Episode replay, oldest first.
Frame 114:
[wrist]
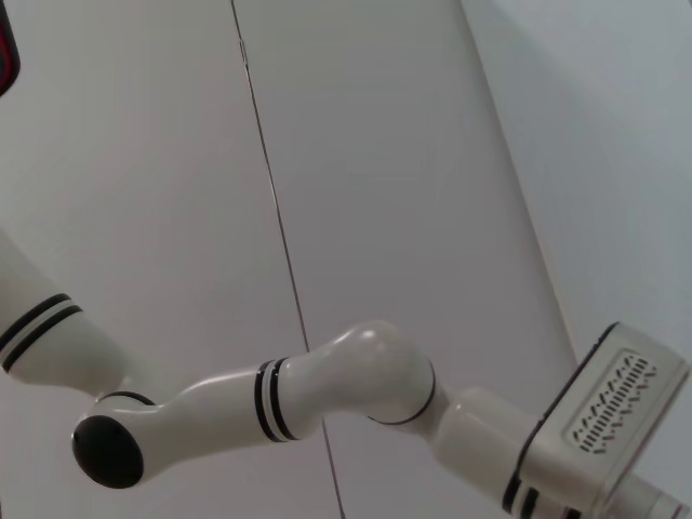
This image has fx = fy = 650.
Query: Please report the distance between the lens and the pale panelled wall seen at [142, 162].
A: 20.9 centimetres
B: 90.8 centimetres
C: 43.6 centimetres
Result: B
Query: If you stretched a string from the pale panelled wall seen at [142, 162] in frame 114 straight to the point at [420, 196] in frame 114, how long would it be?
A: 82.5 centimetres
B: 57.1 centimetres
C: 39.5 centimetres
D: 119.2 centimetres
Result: C
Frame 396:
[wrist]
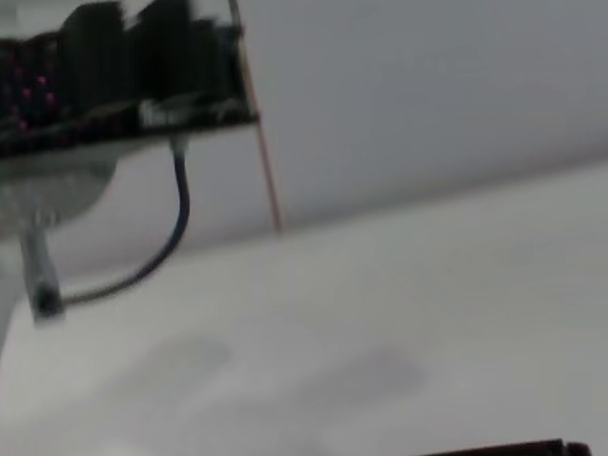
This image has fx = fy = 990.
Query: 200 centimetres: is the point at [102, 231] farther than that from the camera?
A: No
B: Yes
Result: A
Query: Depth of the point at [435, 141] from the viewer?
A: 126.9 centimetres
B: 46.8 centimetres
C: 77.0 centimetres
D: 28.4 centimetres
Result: C
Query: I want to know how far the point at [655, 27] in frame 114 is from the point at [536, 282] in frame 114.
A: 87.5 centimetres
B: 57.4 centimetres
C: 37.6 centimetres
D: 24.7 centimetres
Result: C
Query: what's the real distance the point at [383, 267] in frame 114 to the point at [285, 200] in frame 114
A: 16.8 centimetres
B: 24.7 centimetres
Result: A
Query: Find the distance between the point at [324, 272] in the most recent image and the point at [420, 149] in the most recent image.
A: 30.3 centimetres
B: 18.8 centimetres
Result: B
